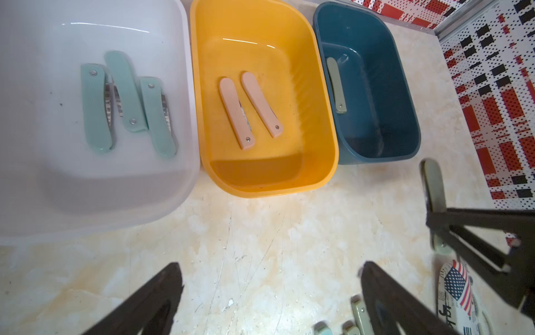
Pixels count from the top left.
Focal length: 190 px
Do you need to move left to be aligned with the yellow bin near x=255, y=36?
yes
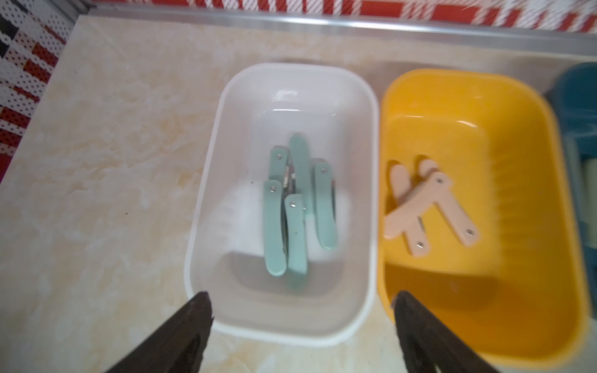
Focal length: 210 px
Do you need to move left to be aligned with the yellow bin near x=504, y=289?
no
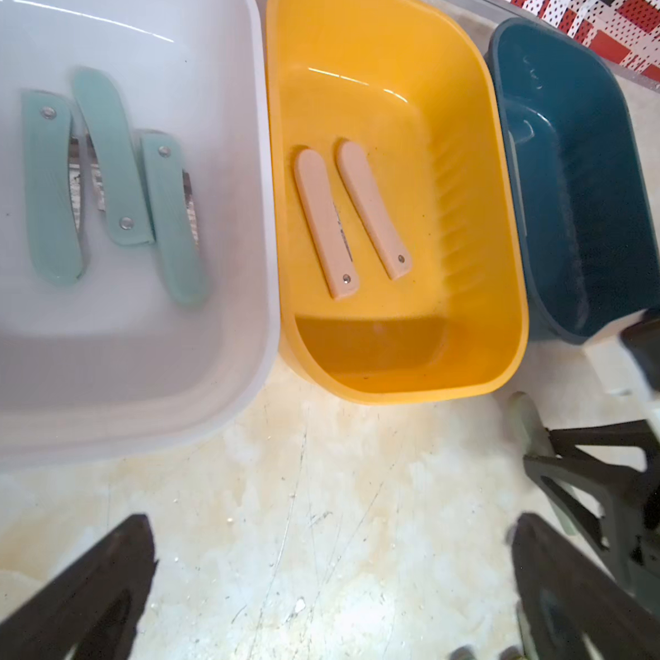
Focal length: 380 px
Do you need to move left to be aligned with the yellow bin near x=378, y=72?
no
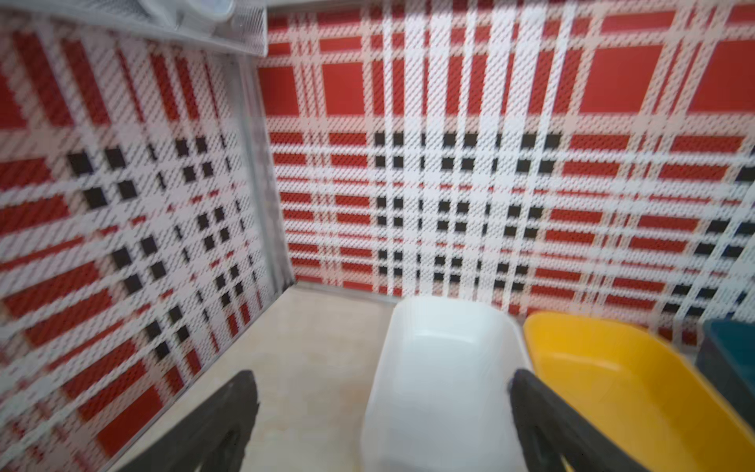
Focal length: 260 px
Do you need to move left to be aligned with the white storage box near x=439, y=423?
no
